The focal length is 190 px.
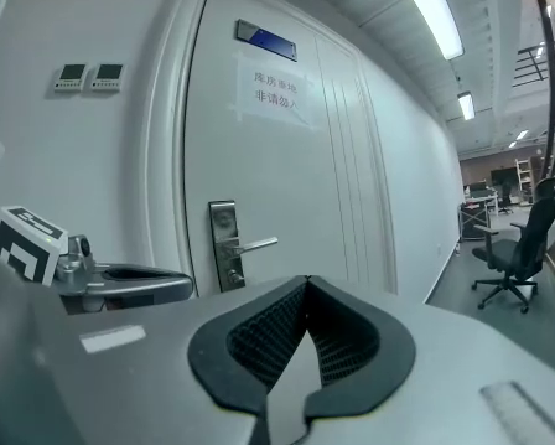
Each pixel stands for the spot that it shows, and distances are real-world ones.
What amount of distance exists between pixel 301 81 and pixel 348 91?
33.2cm

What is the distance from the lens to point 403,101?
1.195 meters

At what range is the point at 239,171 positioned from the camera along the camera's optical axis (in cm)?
51.5

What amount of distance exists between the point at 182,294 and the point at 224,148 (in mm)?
414

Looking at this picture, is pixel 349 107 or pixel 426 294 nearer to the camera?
pixel 349 107

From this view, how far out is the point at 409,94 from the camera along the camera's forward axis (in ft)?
4.307

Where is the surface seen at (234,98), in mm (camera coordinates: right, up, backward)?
(-143, 367, -491)

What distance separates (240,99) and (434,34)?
1.450 m

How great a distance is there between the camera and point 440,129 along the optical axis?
6.548 feet

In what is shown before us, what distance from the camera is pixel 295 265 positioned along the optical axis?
61.2 centimetres

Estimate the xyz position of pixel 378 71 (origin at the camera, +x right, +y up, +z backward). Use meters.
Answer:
(0.734, 1.133, -0.984)

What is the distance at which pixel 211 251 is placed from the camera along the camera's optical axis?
0.484 m

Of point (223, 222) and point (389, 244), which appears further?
point (389, 244)

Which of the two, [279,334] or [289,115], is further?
[289,115]

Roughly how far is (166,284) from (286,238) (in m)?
0.446

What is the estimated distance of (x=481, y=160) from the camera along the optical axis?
7.636 ft

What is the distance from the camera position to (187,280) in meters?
0.189

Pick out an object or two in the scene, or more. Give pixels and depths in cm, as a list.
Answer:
- key [234,279]: 50.2 cm
